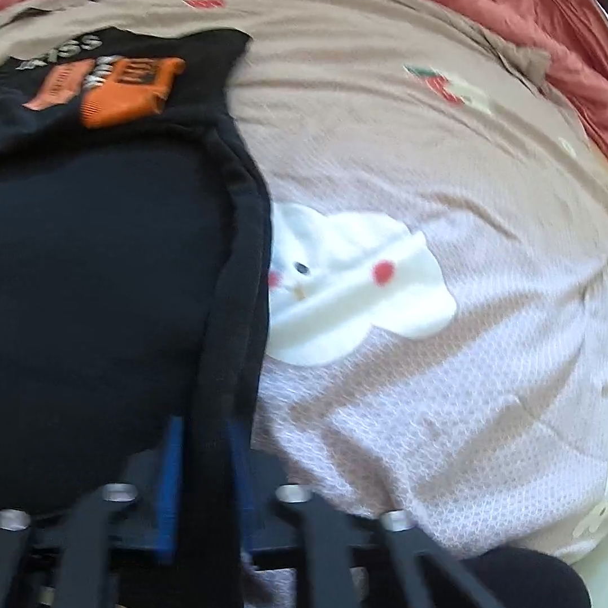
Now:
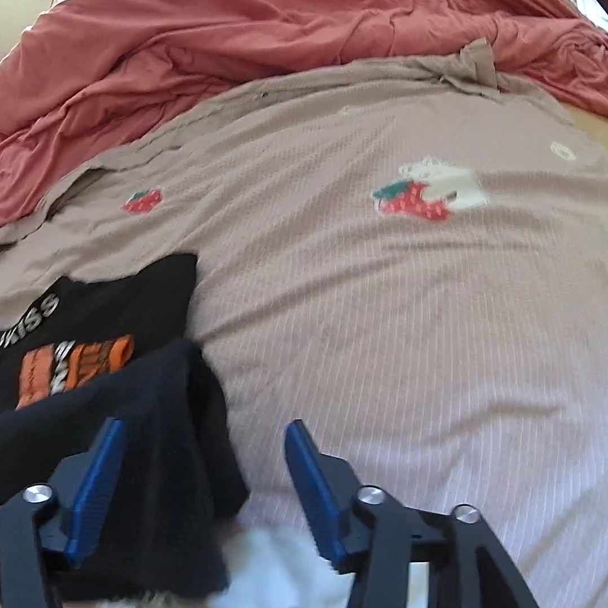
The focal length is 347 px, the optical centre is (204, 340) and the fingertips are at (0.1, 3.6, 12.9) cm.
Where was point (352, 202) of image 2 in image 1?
[388, 63]
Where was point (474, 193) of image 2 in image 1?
[485, 107]
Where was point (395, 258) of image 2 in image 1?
[413, 102]
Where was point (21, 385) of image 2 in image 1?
[45, 86]
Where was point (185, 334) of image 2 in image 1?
[231, 74]
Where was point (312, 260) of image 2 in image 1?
[348, 74]
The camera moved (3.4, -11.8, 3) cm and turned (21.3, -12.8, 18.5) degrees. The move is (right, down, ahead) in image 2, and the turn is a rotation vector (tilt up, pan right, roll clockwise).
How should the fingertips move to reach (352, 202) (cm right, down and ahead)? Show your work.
Match in image 1: (388, 63)
Lens distortion: too large to triangulate
Depth ≈ 24.4 cm
Right of the camera ≈ 11.8 cm
Down from the camera ≈ -11.0 cm
From the fingertips = (right, down, depth) − fingertips = (11.8, -11.0, 24.4) − (0.1, 3.6, 12.9) = (11.7, -14.6, 11.5) cm
Between the fingers? no
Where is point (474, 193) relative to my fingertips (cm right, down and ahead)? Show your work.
Match in image 1: (485, 107)
Lens distortion: too large to triangulate
Depth ≈ 18.7 cm
Right of the camera ≈ 20.7 cm
Down from the camera ≈ -11.2 cm
From the fingertips = (right, down, depth) − fingertips = (20.7, -11.2, 18.7) − (0.1, 3.6, 12.9) = (20.6, -14.8, 5.8) cm
Between the fingers? no
